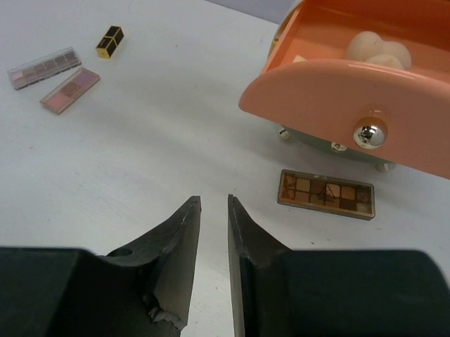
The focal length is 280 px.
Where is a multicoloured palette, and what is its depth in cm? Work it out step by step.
Location: (314, 192)
Opposite edges: (280, 186), (374, 203)
Apparent size = sqrt((374 - 280)^2 + (203 - 186)^2) = 96 px
True size ≈ 12.8 cm
Depth = focal length * true size / apparent size = 280 * 12.8 / 96 = 37.3 cm
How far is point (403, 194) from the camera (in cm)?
38.5
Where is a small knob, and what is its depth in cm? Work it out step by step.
Location: (370, 130)
Opposite edges: (370, 117), (370, 149)
Apparent size = 149 - 117 = 32 px
True size ≈ 2.2 cm
Depth = focal length * true size / apparent size = 280 * 2.2 / 32 = 19.2 cm
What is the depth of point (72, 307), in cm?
3.2
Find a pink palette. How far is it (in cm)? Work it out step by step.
Location: (83, 80)
Opposite edges: (47, 109), (91, 71)
Apparent size = sqrt((91 - 47)^2 + (109 - 71)^2) = 58 px
True size ≈ 10.7 cm
Depth = focal length * true size / apparent size = 280 * 10.7 / 58 = 51.7 cm
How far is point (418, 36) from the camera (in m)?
0.271
